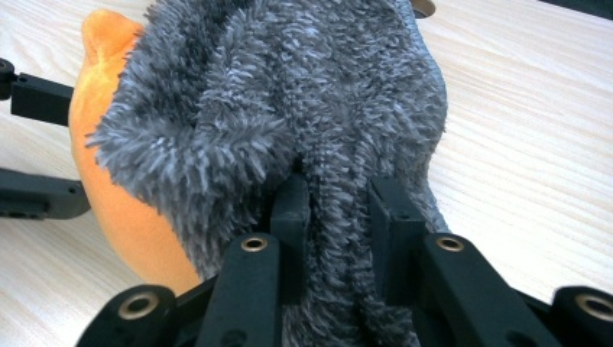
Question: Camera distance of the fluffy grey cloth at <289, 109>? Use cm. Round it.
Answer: 10 cm.

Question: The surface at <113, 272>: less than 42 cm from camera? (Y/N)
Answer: Y.

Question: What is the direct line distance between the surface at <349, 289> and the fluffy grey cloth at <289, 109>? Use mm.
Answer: 58 mm.

